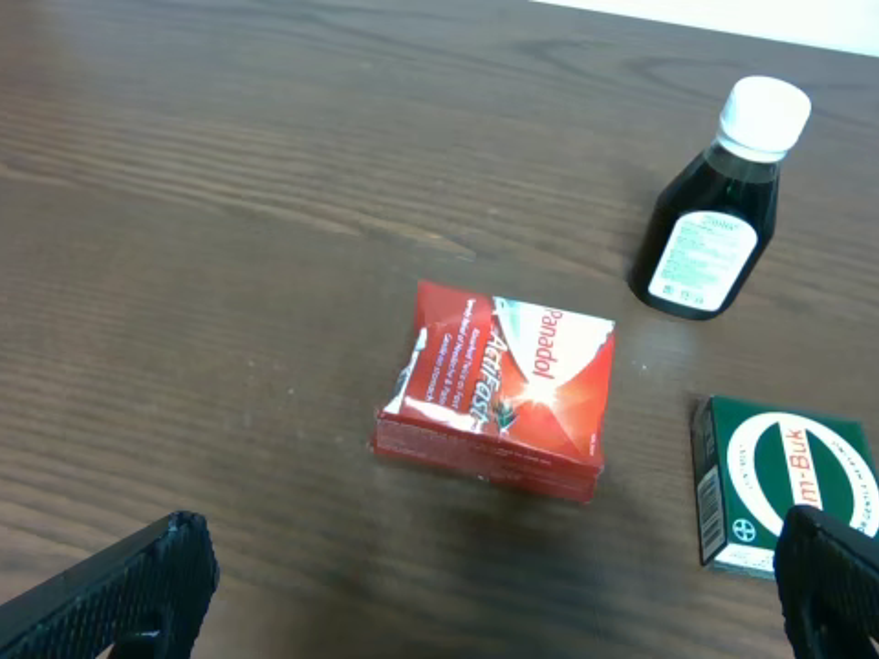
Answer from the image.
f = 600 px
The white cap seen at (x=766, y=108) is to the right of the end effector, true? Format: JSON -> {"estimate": true}
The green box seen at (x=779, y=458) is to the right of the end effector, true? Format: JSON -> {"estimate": true}
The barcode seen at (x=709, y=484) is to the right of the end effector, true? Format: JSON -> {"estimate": true}
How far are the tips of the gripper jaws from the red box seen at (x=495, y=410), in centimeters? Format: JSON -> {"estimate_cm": 12.2}
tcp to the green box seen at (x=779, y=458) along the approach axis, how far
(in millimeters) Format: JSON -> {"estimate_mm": 107}
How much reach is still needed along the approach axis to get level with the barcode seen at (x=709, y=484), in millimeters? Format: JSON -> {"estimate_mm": 105}
